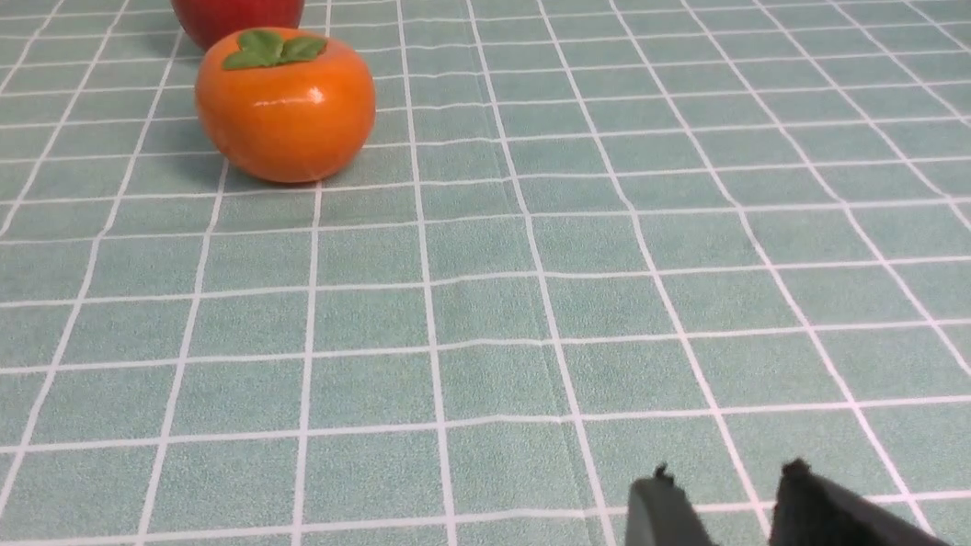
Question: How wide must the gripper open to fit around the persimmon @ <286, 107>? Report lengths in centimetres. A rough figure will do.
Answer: 9 cm

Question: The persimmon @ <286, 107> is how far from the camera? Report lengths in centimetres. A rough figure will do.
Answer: 39 cm

